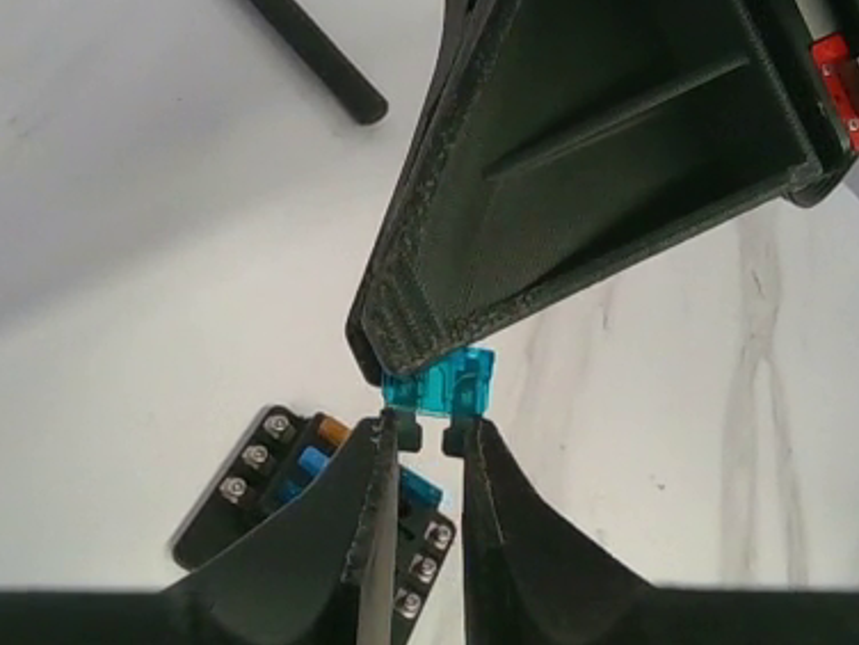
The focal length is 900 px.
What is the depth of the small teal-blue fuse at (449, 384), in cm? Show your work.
True span ≈ 1.9 cm
Opposite edges: (382, 384), (490, 384)
Span in the image = 490 - 382 = 108 px
Distance = focal length × true span / span in the image = 900 × 1.9 / 108 = 15.8 cm
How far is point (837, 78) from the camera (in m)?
0.143
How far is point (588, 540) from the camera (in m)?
0.095
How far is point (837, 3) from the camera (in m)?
0.144
